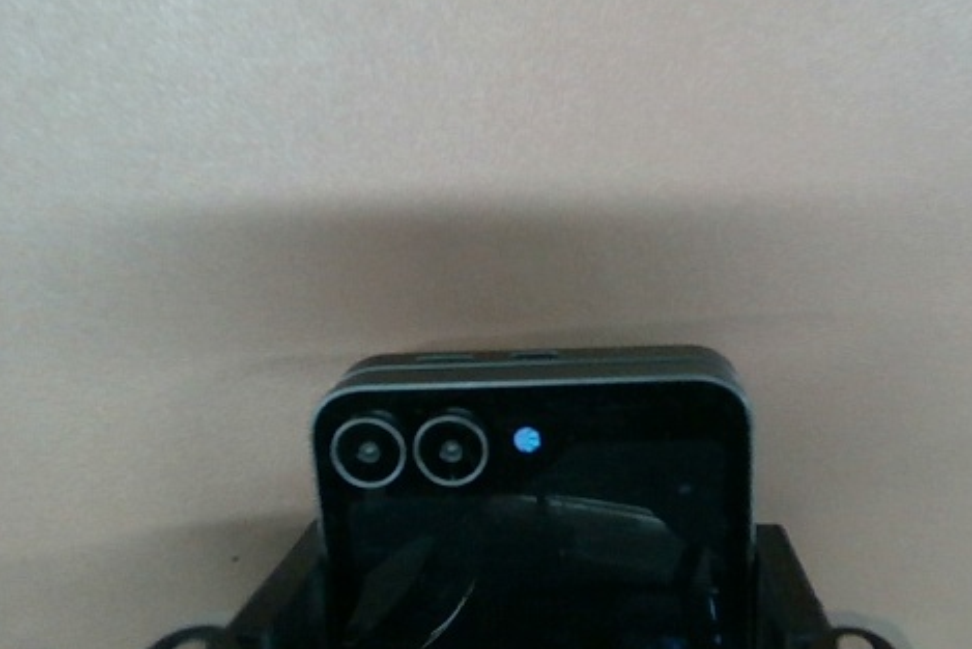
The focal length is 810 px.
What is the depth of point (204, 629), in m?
0.117
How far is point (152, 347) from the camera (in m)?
0.158
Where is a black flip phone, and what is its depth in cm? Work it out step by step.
Pixel: (537, 511)
Endpoints: (327, 550), (751, 539)
Apparent size = √((751 − 327)² + (550 − 539)²) = 424 px
Real size ≈ 7.3 cm
Depth = focal length × real size ÷ apparent size = 810 × 7.3 ÷ 424 = 13.9 cm
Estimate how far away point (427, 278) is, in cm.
16.2
